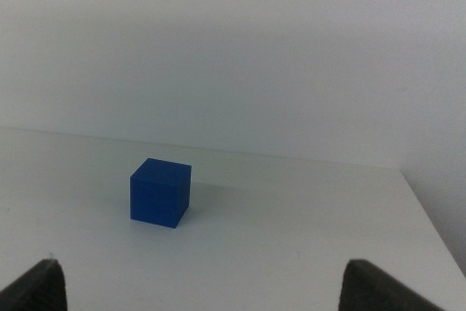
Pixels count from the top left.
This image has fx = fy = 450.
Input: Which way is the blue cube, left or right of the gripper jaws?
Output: left
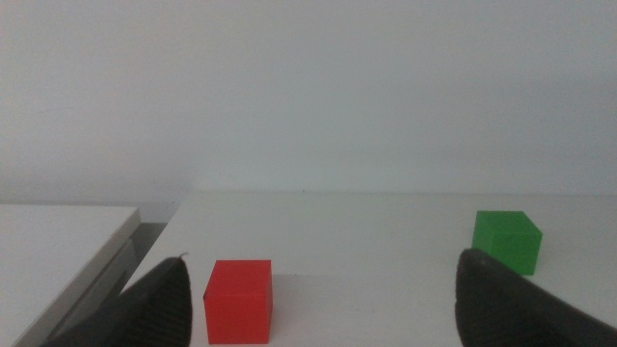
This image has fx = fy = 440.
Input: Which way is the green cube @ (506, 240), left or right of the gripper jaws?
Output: right
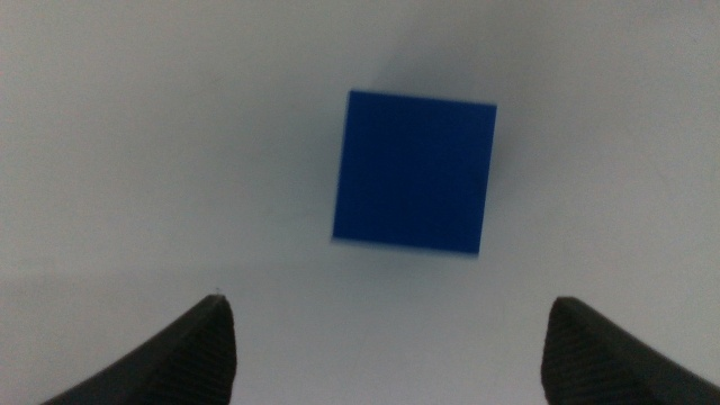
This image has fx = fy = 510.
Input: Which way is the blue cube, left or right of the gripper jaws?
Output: right
